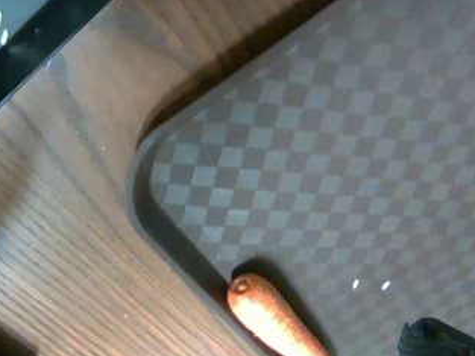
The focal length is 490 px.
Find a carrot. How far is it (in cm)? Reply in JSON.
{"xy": [263, 311], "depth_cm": 28.7}
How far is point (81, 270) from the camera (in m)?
0.282
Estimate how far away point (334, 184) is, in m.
0.280
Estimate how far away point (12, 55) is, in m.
0.205
